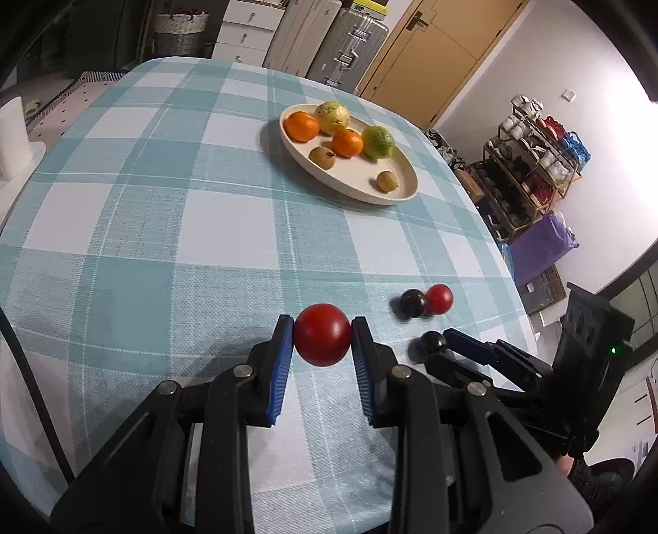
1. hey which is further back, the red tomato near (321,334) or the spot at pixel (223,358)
The spot at pixel (223,358)
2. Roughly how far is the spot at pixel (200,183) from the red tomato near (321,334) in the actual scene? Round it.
7 inches
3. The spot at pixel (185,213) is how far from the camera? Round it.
7 inches
